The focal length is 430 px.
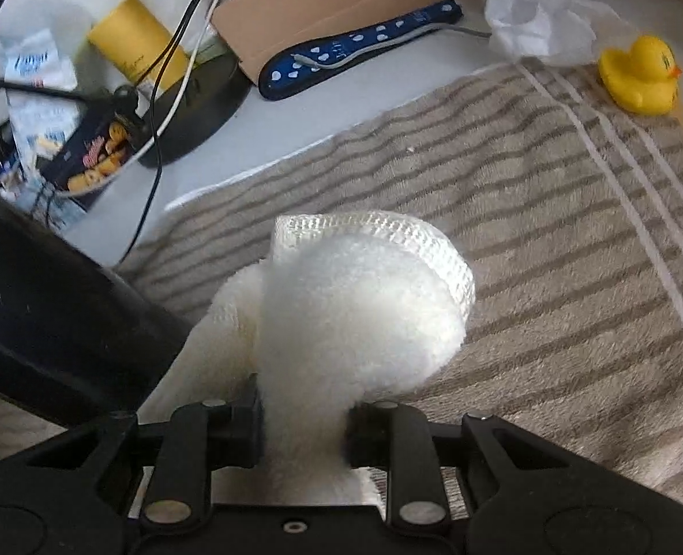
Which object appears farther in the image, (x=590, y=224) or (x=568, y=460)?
(x=590, y=224)

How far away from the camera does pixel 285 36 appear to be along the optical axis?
1.177ft

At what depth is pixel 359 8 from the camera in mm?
342

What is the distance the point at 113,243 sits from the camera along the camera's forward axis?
365mm

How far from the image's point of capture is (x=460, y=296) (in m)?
0.121

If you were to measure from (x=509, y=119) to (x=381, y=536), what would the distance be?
0.222 meters

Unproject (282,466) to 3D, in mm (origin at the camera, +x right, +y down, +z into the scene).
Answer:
(-14, 46, 96)

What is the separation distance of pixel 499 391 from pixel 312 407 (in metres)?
0.080

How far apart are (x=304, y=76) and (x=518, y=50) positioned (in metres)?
0.200

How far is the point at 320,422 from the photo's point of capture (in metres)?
0.098

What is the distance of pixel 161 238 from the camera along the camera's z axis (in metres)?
0.304

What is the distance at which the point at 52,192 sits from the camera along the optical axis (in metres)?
0.417

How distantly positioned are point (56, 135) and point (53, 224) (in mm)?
112

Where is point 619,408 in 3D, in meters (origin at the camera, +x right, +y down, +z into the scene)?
(0.099, 0.045, 0.123)

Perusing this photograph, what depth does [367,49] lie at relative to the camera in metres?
0.320

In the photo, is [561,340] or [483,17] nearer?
[561,340]

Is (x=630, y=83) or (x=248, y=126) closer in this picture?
(x=630, y=83)

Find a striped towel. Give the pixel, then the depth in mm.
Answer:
[554,262], 163 mm
